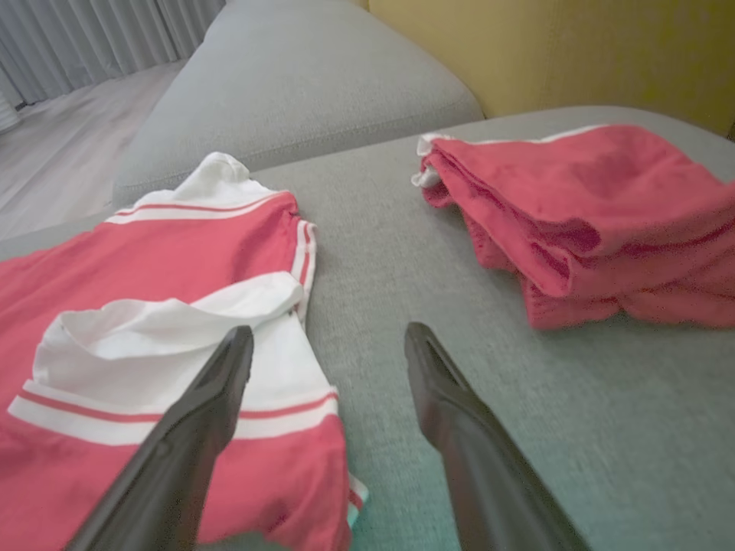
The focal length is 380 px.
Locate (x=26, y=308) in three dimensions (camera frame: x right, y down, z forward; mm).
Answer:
(-223, 20, 219)

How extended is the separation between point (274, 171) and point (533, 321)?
269 millimetres

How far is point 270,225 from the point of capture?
24.9cm

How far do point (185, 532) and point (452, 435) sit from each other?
5.3 cm

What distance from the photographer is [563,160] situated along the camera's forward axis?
20.3cm

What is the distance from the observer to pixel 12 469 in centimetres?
14.2

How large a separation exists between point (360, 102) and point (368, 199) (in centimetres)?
30.1

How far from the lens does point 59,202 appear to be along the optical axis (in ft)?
4.370

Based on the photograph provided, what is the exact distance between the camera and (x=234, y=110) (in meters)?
0.549

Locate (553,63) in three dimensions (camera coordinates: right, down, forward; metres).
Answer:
(0.211, -0.240, 0.468)

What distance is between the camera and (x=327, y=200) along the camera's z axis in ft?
0.926

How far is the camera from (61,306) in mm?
217

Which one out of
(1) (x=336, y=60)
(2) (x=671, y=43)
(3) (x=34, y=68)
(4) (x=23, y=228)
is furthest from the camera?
(3) (x=34, y=68)

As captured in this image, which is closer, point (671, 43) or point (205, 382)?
point (205, 382)

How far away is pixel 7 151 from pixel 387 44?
259.8 cm

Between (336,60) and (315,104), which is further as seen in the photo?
(336,60)

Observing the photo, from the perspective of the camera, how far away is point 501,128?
36.2 centimetres

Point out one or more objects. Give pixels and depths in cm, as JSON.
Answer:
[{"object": "white sleeve", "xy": [163, 345], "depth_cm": 16.5}, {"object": "yellow backrest", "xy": [568, 47], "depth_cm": 45.1}]
